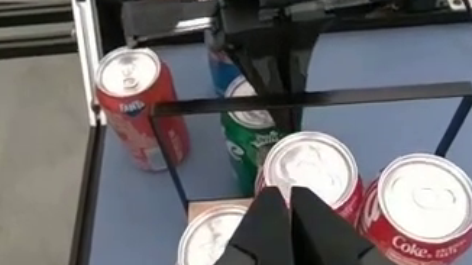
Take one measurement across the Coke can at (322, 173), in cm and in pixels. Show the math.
Physical size ≈ 5.9 cm
Edges: (268, 153), (363, 188)
Size in the image = √((363 - 268)² + (188 - 153)²) = 101 px
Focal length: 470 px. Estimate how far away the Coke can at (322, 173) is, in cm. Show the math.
Depth = focal length · physical size / size in the image = 470 · 5.9 / 101 = 27.5 cm
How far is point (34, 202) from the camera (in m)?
1.319
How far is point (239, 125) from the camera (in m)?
0.350
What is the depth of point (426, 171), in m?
0.268
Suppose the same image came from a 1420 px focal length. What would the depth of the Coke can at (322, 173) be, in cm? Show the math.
Depth = focal length · physical size / size in the image = 1420 · 5.9 / 101 = 83.0 cm
